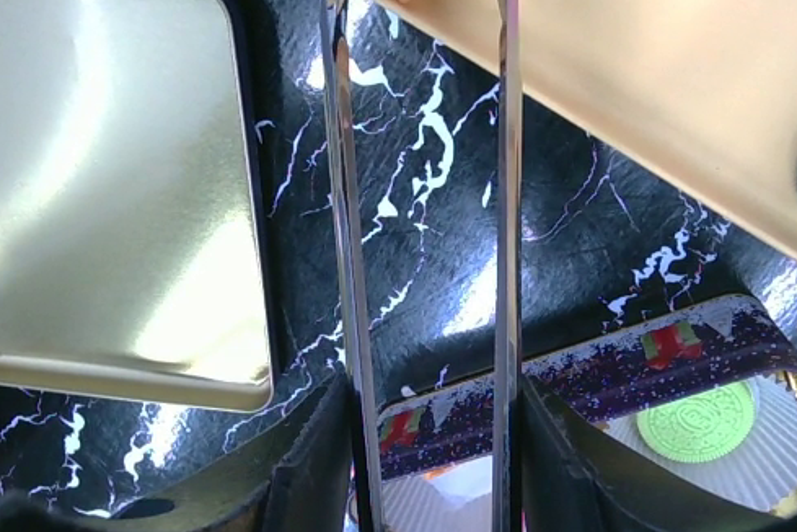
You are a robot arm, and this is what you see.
To get closer to the green cookie near (700, 428), which way should the gripper slide sideways in the camera's view, left or right? -> right
If the robot was trying to centre the green cookie near (700, 428), did its aim overshoot to the left? -> yes
